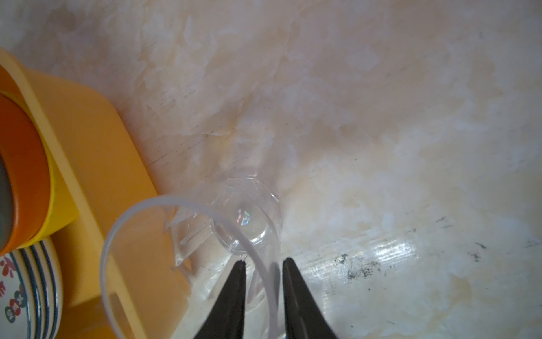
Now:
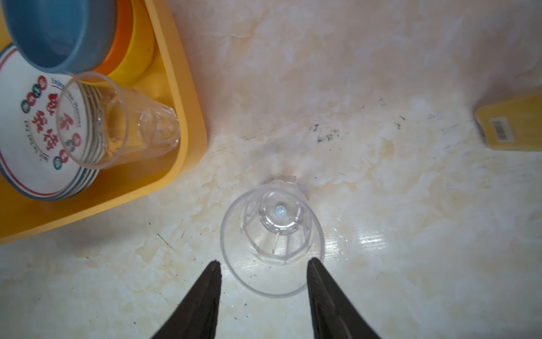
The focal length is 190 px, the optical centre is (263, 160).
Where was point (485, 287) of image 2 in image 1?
out of view
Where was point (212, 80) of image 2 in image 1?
[188, 195]
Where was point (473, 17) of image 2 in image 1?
out of view
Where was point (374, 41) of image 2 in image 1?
[422, 133]
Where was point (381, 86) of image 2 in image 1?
[440, 200]
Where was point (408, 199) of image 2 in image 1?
out of view
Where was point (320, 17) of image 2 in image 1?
[332, 101]
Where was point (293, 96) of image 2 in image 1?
[305, 215]
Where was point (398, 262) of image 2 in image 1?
out of view
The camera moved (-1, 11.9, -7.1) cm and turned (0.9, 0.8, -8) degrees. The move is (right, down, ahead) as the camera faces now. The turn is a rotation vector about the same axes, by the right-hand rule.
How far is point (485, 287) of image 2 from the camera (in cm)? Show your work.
In image 1: out of view, so can't triangulate
Estimated depth ≈ 19.6 cm
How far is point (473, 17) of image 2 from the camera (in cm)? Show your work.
In image 1: out of view, so can't triangulate
Estimated depth ≈ 18.4 cm
